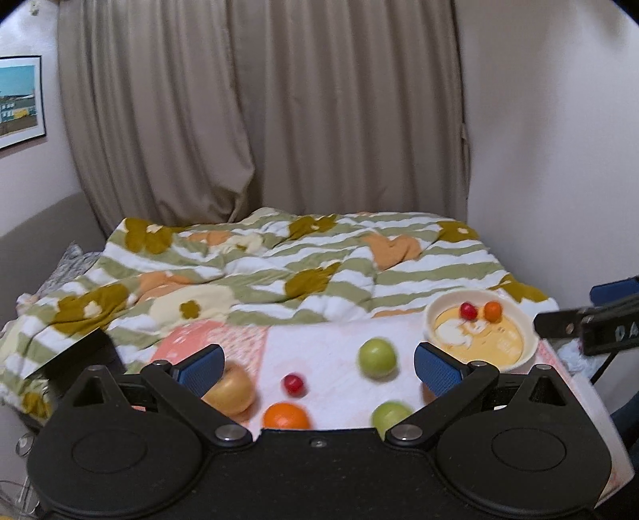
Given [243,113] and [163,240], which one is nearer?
[163,240]

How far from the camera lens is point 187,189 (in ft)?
4.496

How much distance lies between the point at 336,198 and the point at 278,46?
0.876 metres

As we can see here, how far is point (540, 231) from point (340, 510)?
1.179m

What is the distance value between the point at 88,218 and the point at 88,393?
5.968 ft

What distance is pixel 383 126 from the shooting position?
1343 millimetres

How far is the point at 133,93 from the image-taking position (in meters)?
1.075

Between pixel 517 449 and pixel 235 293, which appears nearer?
pixel 517 449

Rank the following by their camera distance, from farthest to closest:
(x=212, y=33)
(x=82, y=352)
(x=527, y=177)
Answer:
(x=212, y=33) → (x=527, y=177) → (x=82, y=352)

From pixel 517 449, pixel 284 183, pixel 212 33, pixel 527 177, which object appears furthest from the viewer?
pixel 284 183

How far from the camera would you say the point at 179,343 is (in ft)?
1.573

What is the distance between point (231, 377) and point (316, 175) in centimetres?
132.9

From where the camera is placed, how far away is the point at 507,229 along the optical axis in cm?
108.6

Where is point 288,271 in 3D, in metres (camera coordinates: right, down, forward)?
(-0.108, -0.026, 1.014)

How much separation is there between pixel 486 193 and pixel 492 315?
101.4 centimetres

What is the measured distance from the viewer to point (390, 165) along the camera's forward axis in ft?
4.790

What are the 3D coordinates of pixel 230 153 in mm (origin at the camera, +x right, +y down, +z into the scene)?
(-427, -596, 1293)

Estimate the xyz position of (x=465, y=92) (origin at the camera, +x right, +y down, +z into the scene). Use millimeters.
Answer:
(730, -936, 1155)

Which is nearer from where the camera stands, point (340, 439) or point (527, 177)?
point (340, 439)

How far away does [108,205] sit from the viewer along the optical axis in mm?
1388

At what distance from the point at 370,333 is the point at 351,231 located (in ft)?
2.732

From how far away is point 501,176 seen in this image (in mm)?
1060

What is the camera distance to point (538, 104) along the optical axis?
27.38 inches
